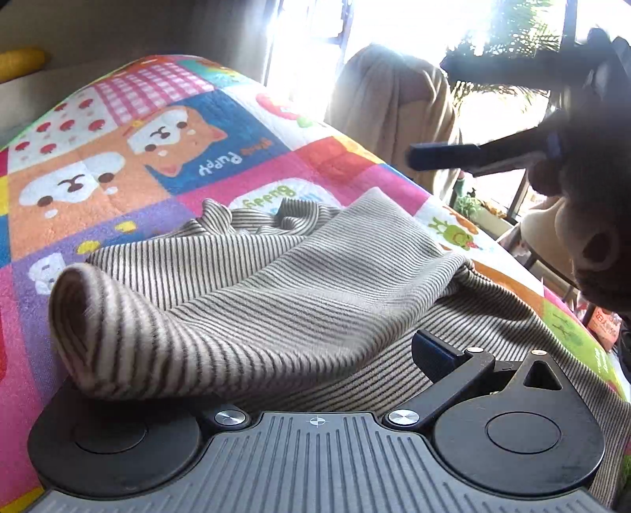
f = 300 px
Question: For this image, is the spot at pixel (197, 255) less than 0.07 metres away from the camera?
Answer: Nope.

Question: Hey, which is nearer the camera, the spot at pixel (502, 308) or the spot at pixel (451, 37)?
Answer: The spot at pixel (502, 308).

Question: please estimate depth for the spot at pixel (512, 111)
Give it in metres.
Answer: 1.407 metres.

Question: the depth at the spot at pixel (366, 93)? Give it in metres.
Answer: 0.979 metres.

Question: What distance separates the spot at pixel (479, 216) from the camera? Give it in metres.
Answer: 1.727 metres.

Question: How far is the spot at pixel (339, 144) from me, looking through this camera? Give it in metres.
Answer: 0.448 metres.

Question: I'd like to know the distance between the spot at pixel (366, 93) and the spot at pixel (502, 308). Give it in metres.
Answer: 1.031 metres.

